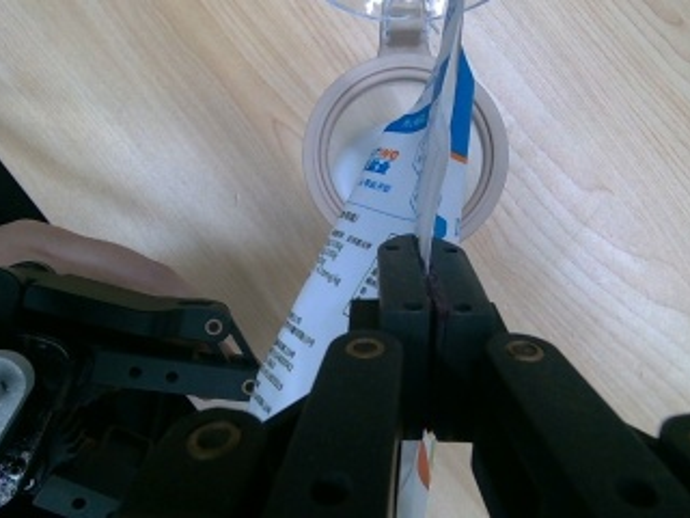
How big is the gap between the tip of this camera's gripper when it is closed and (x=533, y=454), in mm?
58

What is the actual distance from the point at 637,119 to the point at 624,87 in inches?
0.81

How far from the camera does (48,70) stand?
0.285m

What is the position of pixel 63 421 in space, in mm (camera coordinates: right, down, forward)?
(-75, 44, 131)

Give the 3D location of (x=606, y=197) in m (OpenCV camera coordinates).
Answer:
(0.154, -0.036, 0.264)

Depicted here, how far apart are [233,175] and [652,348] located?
10.43 inches

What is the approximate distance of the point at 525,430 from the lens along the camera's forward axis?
5.9 cm

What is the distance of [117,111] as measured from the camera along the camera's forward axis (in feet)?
0.925

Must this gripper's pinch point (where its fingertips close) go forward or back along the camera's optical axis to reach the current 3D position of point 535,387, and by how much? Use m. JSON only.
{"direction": "back", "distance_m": 0.048}

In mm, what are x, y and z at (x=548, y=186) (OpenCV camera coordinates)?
(119, -42, 266)

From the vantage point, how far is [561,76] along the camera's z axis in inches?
10.45

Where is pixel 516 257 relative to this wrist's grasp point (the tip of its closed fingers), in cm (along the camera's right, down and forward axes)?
(8.3, -0.7, 15.6)

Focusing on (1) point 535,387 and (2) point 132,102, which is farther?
(2) point 132,102

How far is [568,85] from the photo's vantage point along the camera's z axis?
0.870 ft

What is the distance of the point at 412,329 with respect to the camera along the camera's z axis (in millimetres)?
80

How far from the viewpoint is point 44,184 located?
0.285 metres

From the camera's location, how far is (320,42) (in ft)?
0.900

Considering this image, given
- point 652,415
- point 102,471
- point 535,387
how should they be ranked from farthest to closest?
1. point 652,415
2. point 102,471
3. point 535,387

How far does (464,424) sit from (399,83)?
0.142 m

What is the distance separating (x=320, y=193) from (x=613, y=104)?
0.197 metres

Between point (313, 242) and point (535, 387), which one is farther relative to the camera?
point (313, 242)

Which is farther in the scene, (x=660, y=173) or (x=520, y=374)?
(x=660, y=173)

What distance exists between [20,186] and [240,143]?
0.136 meters

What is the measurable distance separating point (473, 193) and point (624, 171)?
0.144 m

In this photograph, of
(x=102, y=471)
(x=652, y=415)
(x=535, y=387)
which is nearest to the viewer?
(x=535, y=387)

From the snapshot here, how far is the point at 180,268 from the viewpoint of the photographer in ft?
0.916

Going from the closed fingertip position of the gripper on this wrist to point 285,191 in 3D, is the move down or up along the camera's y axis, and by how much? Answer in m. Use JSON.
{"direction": "up", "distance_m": 0.046}
